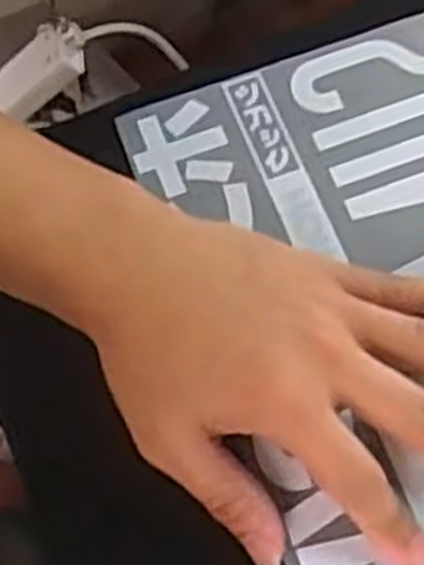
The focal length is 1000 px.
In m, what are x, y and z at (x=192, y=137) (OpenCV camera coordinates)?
(-0.009, -0.065, 0.445)

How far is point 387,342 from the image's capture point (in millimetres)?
387

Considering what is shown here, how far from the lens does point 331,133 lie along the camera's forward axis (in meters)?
0.45

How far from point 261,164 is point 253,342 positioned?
0.11m

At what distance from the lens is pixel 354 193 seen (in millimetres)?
440

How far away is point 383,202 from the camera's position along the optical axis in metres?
0.44

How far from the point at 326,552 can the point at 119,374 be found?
10.4cm

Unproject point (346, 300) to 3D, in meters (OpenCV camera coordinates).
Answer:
(0.051, 0.007, 0.386)

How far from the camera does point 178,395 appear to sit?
0.37 metres

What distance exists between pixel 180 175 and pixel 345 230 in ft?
0.25

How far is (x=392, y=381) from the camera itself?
0.37m

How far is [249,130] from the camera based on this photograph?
0.45m

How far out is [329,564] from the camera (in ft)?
1.28

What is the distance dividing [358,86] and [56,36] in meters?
0.32

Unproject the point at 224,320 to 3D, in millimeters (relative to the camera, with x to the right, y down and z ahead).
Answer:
(4, 13, 362)

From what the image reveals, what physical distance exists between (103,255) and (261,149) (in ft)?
0.38

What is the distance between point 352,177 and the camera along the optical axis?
442 millimetres
